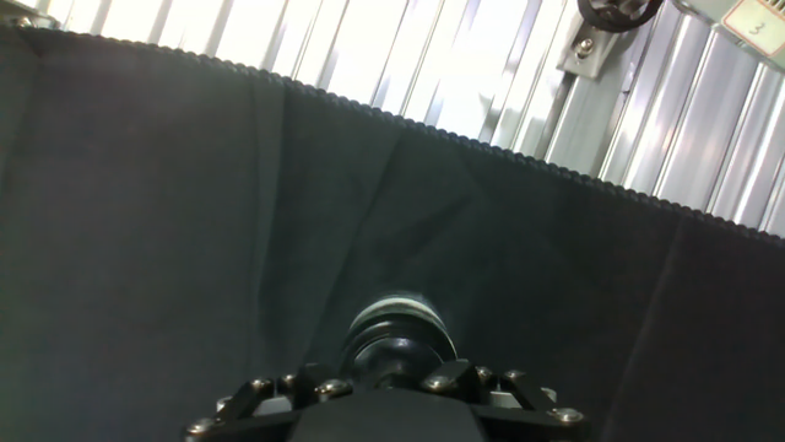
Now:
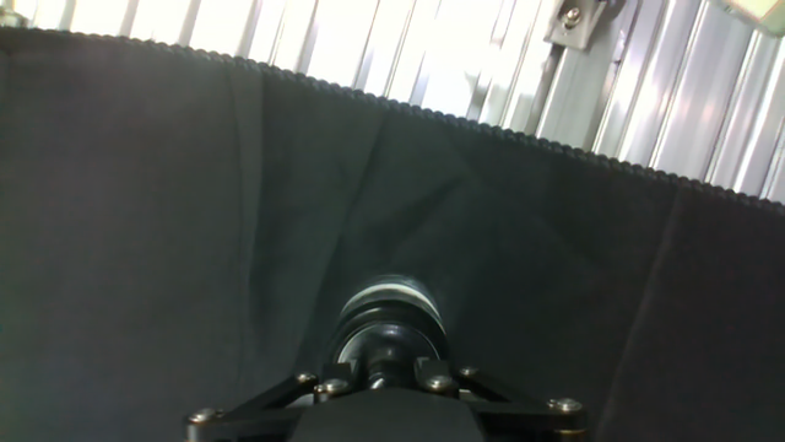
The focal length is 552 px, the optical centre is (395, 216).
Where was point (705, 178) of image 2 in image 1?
[707, 209]
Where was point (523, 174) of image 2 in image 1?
[531, 197]
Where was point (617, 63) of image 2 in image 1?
[626, 93]
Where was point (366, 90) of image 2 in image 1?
[383, 108]
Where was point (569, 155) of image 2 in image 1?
[577, 181]
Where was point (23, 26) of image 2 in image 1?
[56, 29]
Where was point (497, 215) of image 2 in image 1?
[505, 235]
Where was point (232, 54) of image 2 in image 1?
[257, 67]
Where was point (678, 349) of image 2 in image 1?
[677, 375]
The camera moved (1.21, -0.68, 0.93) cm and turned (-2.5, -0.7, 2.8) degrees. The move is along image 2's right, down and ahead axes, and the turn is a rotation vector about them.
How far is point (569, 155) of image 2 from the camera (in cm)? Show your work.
Same point in image 1: (577, 181)
Lens distortion: small
Corrected for the turn = (577, 181) rotated by (2.5, 0.7, -2.8) degrees = (583, 147)
Parallax in x = 583 − 569 = 14 px
Pixels from centre = 583 − 395 = 188 px
Depth = (focal length × move right − pixels from centre × move ahead) / parallax = (552 × 1.21 − 188 × 0.93) / 14 = (667.92 − 174.84) / 14 = 493.08 / 14 = 35.2 cm
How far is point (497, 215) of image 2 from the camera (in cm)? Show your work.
Same point in image 1: (505, 235)
Lens distortion: small
Corrected for the turn = (505, 235) rotated by (2.5, 0.7, -2.8) degrees = (512, 205)
Parallax in x = 512 − 497 = 15 px
Pixels from centre = 512 − 395 = 117 px
Depth = (focal length × move right − pixels from centre × move ahead) / parallax = (552 × 1.21 − 117 × 0.93) / 15 = (667.92 − 108.81) / 15 = 559.11 / 15 = 37.3 cm
